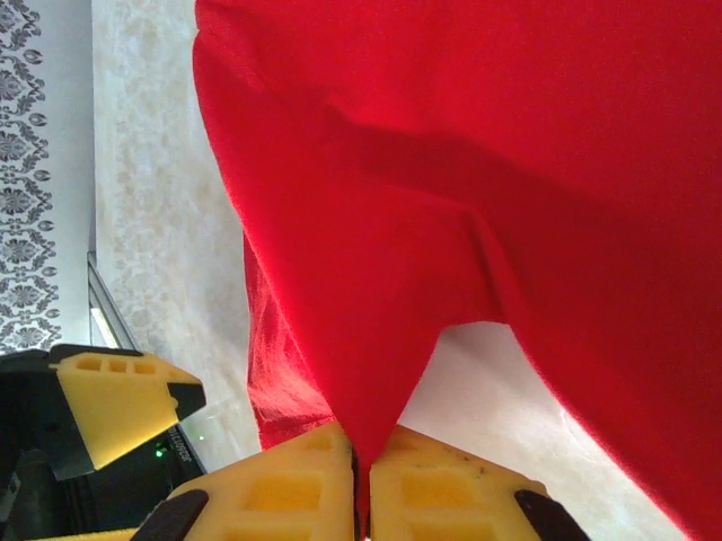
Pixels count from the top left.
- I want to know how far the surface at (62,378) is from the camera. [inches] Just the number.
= 7.4
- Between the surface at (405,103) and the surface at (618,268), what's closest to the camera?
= surface at (618,268)
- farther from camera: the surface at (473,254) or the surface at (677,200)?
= surface at (473,254)
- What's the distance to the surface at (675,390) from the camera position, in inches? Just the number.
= 3.6
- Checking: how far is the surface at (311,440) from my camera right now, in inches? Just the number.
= 3.2
